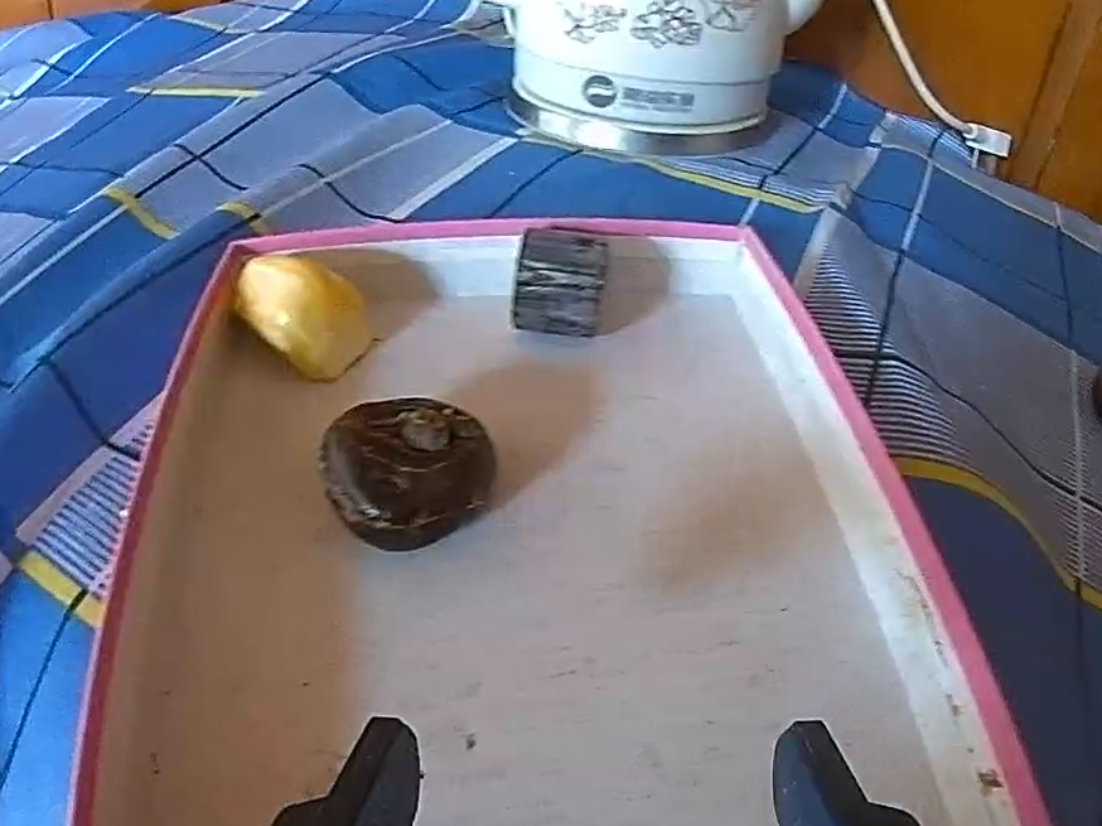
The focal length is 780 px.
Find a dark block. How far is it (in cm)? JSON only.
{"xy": [557, 280], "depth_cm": 23.3}
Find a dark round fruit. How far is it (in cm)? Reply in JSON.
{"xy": [407, 472], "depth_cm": 18.4}
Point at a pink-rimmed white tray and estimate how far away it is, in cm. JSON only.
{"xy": [855, 428], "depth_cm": 20.4}
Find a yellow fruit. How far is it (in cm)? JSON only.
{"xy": [301, 314], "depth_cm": 22.1}
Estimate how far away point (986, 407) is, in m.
0.26
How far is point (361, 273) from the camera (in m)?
0.25
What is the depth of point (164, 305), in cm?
23.5
